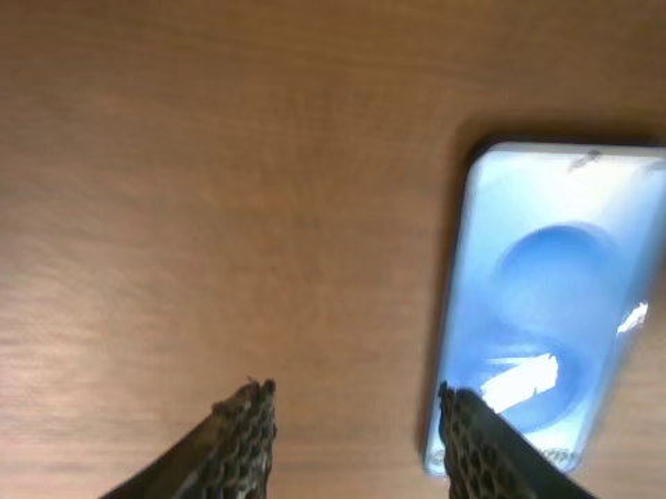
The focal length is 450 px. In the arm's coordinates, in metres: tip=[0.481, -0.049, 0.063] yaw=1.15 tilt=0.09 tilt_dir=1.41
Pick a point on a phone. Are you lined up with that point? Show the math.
Phone: pixel (575, 207)
Where the gripper would land: (348, 256)
Gap right in the image ≈ 0.076 m
Gap up in the image ≈ 0.021 m
Image right, in the arm's axes = (cos(yaw), sin(yaw)) = (cos(1.15), sin(1.15)) = (0.408, 0.913)
Image up, in the arm's axes = (-sin(yaw), cos(yaw)) = (-0.913, 0.408)
Move = gap right * image right + gap up * image up = 0.076 * (0.408, 0.913) + 0.021 * (-0.913, 0.408) = (0.012, 0.078) m
New position = tip + move = (0.481, -0.049) + (0.012, 0.078) = (0.493, 0.029) m
Distance to move = sqrt(0.012^2 + 0.078^2) = 0.079 m
Lined up (within 0.02 m)? 0.079 >= 0.02, so no
